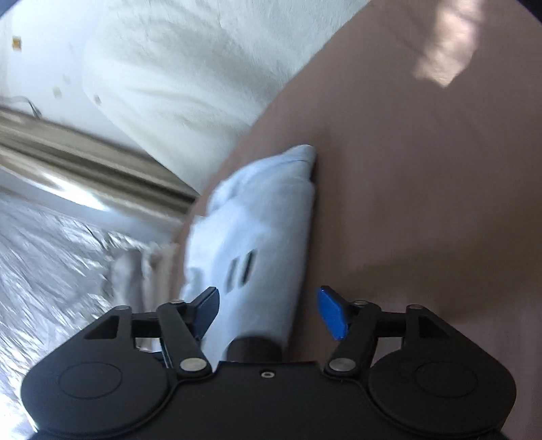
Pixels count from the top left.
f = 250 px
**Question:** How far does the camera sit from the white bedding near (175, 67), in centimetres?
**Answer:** 45.2 centimetres.

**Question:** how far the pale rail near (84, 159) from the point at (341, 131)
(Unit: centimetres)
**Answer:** 136.7 centimetres.

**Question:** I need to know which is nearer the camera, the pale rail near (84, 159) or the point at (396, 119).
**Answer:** The point at (396, 119).

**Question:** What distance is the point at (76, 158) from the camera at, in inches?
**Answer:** 39.6 inches.

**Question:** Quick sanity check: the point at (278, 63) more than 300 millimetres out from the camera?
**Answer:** Yep.

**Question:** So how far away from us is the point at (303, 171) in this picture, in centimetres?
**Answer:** 22.1 centimetres.

